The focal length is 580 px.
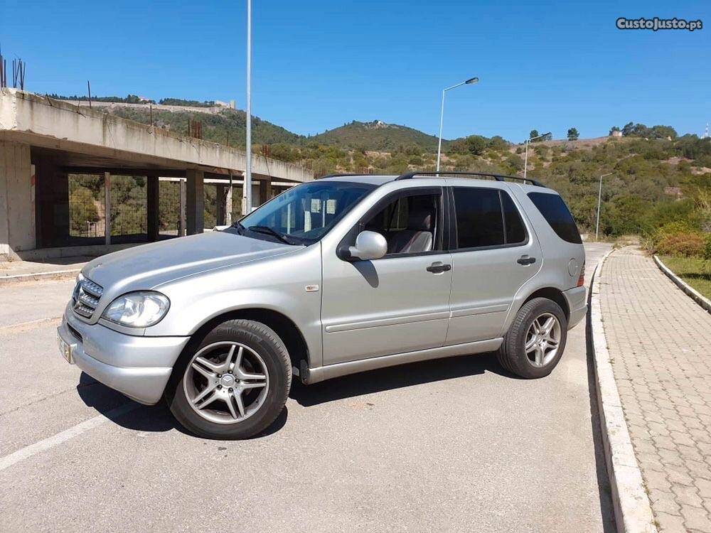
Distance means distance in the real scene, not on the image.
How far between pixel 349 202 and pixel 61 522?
2.95 meters

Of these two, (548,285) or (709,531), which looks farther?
(548,285)

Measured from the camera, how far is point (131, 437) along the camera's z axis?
4.04 m

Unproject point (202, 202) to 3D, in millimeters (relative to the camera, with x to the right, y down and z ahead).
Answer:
(-6320, -2654, 24047)

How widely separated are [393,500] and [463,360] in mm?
3211

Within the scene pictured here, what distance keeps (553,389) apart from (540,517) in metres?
2.52

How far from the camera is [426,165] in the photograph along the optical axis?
230ft

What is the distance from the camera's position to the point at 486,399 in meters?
5.21

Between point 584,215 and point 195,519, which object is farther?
point 584,215

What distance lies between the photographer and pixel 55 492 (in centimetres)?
328

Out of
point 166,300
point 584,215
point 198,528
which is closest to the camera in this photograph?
point 198,528

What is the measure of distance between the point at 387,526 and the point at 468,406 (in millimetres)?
2047

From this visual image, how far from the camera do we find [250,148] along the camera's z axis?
64.1ft

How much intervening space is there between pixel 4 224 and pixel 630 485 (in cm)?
1512

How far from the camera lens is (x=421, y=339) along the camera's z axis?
4.84m

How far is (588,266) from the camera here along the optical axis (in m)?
21.4

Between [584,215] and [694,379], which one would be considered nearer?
[694,379]

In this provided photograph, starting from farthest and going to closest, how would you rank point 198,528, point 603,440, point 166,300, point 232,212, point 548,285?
point 232,212
point 548,285
point 603,440
point 166,300
point 198,528

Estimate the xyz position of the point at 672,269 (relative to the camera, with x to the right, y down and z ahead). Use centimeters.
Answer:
(988, 10, 1819)

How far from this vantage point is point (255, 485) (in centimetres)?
346

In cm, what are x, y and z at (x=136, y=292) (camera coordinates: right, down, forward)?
(-141, 17, 375)

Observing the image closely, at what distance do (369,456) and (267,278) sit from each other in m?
1.40

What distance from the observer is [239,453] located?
12.7 ft
